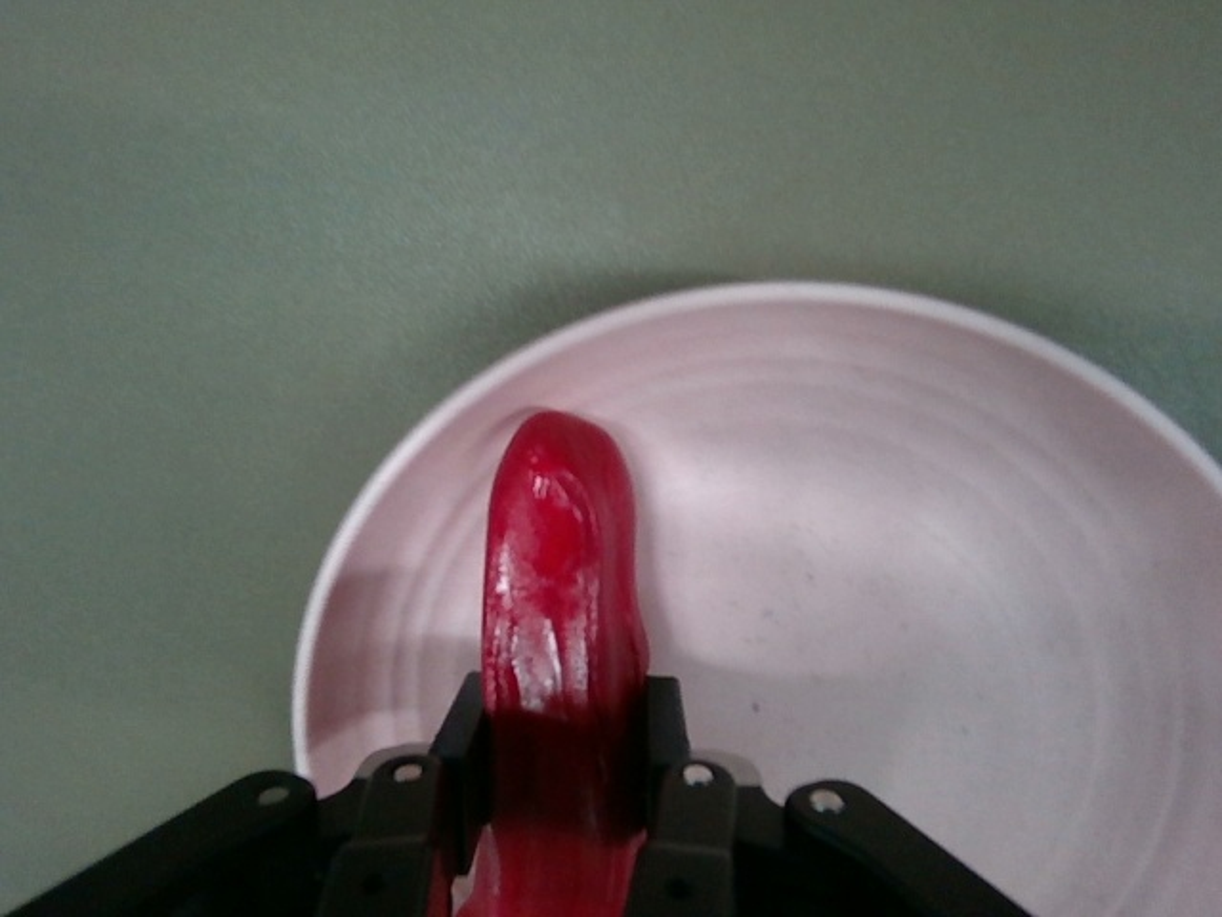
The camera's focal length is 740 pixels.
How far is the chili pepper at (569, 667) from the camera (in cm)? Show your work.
True size ~ 3.0 cm
Endpoints: (482, 662), (646, 672)
Size in the image = sqrt((646 - 482)**2 + (672 - 662)**2) = 164 px
Depth = focal length * true size / size in the image = 740 * 3.0 / 164 = 13.5 cm
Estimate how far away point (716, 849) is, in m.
0.093
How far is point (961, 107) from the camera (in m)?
0.144
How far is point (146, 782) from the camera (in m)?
0.195
